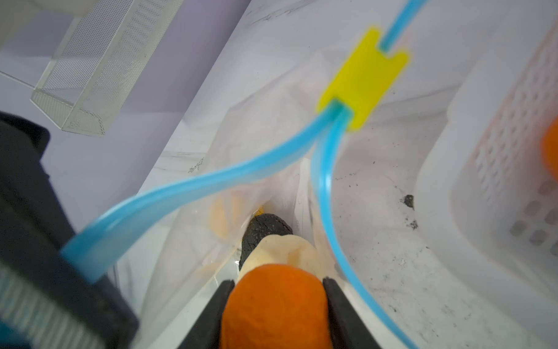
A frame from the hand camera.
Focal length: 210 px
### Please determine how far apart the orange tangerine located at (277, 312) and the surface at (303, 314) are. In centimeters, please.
~1 cm

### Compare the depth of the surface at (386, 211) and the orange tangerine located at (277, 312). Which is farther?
Looks like the surface at (386, 211).

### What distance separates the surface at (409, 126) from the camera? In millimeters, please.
Somewhere near 211 mm.

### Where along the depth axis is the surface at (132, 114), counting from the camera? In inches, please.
Roughly 19 in from the viewpoint.

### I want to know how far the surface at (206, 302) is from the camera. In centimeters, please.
Close to 29 cm.

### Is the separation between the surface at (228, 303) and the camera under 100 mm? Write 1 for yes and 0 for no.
1

